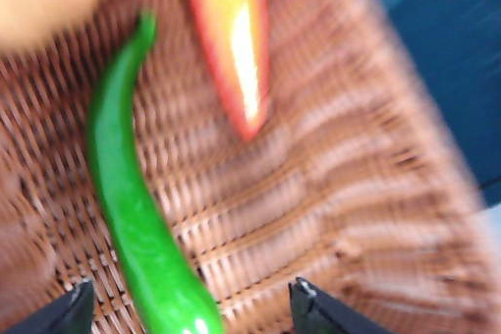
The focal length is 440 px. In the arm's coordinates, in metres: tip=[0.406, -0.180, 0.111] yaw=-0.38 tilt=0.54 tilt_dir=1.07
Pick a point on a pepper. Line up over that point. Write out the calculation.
Pepper: pixel (177, 308)
Going straight down, the gripper lands at: (185, 291)
Error right in the picture ≈ -0.004 m
Error up in the picture ≈ -0.007 m
Picture right, in the arm's axes = (cos(yaw), sin(yaw)) = (cos(-0.38), sin(-0.38)) = (0.929, -0.371)
Picture up, in the arm's axes = (-sin(yaw), cos(yaw)) = (0.371, 0.929)
Move = error right × picture right + error up × picture up = -0.004 × (0.929, -0.371) + (-0.007) × (0.371, 0.929) = (-0.006, -0.005) m
Target = tip + move = (0.406, -0.180) + (-0.006, -0.005) = (0.400, -0.185) m
Distance to move = √((-0.006)² + (-0.005)²) = 0.008 m
Already lined up (within 0.02 m)? 0.008 < 0.02, so yes
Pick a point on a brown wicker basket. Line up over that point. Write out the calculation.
Brown wicker basket: pixel (349, 195)
Going straight down, the gripper lands at: (185, 291)
Error right in the picture ≈ 0.081 m
Error up in the picture ≈ 0.044 m
Picture right, in the arm's axes = (cos(yaw), sin(yaw)) = (cos(-0.38), sin(-0.38)) = (0.929, -0.371)
Picture up, in the arm's axes = (-sin(yaw), cos(yaw)) = (0.371, 0.929)
Move = error right × picture right + error up × picture up = 0.081 × (0.929, -0.371) + 0.044 × (0.371, 0.929) = (0.092, 0.011) m
Target = tip + move = (0.406, -0.180) + (0.092, 0.011) = (0.498, -0.169) m
Distance to move = √(0.092² + 0.011²) = 0.093 m
Already lined up (within 0.02 m)? 0.093 ≥ 0.02, so no
